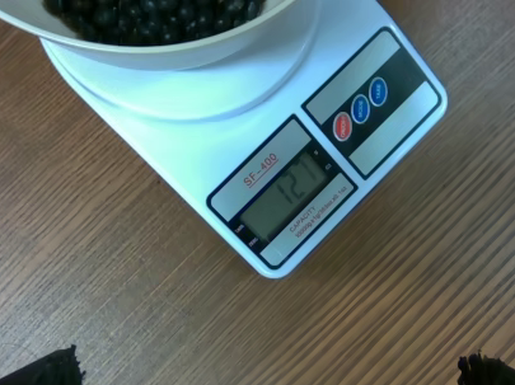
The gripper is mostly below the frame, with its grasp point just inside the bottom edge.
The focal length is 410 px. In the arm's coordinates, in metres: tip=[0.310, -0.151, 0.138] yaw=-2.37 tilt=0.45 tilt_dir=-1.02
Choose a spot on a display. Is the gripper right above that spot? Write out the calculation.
Display: at (296, 184)
Where the gripper would land: (253, 282)
Error right in the image: about 0.023 m
Error up in the image: about 0.056 m
Image right, in the arm's axes = (cos(yaw), sin(yaw)) = (cos(-2.37), sin(-2.37)) = (-0.717, -0.697)
Image up, in the arm's axes = (-sin(yaw), cos(yaw)) = (0.697, -0.717)
Move = error right * image right + error up * image up = 0.023 * (-0.717, -0.697) + 0.056 * (0.697, -0.717) = (0.023, -0.056) m
Goal = tip + move = (0.310, -0.151) + (0.023, -0.056) = (0.333, -0.207) m
Length of the move = sqrt(0.023^2 + (-0.056)^2) = 0.061 m
Lined up (within 0.02 m)? 0.061 >= 0.02, so no
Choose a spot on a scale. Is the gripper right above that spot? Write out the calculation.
Scale: at (274, 131)
Where the gripper would land: (253, 282)
Error right in the image: about 0.009 m
Error up in the image: about 0.084 m
Image right, in the arm's axes = (cos(yaw), sin(yaw)) = (cos(-2.37), sin(-2.37)) = (-0.717, -0.697)
Image up, in the arm's axes = (-sin(yaw), cos(yaw)) = (0.697, -0.717)
Move = error right * image right + error up * image up = 0.009 * (-0.717, -0.697) + 0.084 * (0.697, -0.717) = (0.052, -0.067) m
Goal = tip + move = (0.310, -0.151) + (0.052, -0.067) = (0.362, -0.218) m
Length of the move = sqrt(0.052^2 + (-0.067)^2) = 0.085 m
Lined up (within 0.02 m)? 0.085 >= 0.02, so no
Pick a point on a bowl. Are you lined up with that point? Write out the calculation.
Bowl: at (163, 55)
Where the gripper would land: (253, 282)
Error right in the image: about -0.034 m
Error up in the image: about 0.091 m
Image right, in the arm's axes = (cos(yaw), sin(yaw)) = (cos(-2.37), sin(-2.37)) = (-0.717, -0.697)
Image up, in the arm's axes = (-sin(yaw), cos(yaw)) = (0.697, -0.717)
Move = error right * image right + error up * image up = -0.034 * (-0.717, -0.697) + 0.091 * (0.697, -0.717) = (0.088, -0.042) m
Goal = tip + move = (0.310, -0.151) + (0.088, -0.042) = (0.398, -0.193) m
Length of the move = sqrt(0.088^2 + (-0.042)^2) = 0.098 m
Lined up (within 0.02 m)? 0.098 >= 0.02, so no
